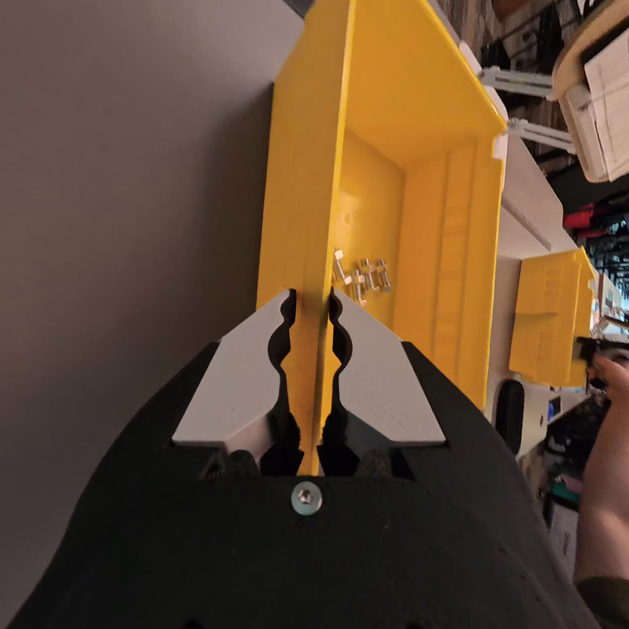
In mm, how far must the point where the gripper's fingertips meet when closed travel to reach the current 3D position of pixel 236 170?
120

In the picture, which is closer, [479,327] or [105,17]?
[105,17]

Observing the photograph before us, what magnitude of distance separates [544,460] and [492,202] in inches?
198.85

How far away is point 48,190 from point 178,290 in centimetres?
7.9

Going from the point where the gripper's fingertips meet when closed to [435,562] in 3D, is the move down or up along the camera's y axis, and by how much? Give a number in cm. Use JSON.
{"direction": "down", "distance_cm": 5.4}

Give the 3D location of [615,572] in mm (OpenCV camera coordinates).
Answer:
(496, 425, 435)

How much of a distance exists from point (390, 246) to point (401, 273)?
3.4cm

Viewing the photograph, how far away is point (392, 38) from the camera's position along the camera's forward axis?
0.179 meters

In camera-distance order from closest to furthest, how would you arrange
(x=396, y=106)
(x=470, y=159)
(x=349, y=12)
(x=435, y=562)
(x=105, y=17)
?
(x=435, y=562) → (x=349, y=12) → (x=105, y=17) → (x=396, y=106) → (x=470, y=159)

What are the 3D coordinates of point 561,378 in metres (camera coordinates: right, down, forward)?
(0.507, 0.131, 0.542)

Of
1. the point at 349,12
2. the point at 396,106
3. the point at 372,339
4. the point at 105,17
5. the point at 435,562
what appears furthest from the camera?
the point at 396,106

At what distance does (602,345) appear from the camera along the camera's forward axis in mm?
608

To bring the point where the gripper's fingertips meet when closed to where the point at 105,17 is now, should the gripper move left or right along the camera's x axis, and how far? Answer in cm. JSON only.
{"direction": "left", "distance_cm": 11.7}

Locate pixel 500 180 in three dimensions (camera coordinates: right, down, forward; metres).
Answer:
(0.174, -0.126, 0.247)

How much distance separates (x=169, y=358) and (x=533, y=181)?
0.876 meters

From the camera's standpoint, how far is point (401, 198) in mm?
317

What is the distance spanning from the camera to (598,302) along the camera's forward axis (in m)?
1.571

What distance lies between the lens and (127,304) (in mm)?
161

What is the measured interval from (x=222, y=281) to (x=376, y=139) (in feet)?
0.708

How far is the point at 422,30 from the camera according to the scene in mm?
173

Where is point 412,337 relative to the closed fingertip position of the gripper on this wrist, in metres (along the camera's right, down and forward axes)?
(0.114, 0.041, 0.151)

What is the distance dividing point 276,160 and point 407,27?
0.118 meters

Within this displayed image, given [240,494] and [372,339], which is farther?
[372,339]

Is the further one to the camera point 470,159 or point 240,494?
point 470,159

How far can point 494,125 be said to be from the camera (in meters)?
0.242

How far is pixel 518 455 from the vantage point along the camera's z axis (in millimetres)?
679

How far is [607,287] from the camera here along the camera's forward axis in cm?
173.2
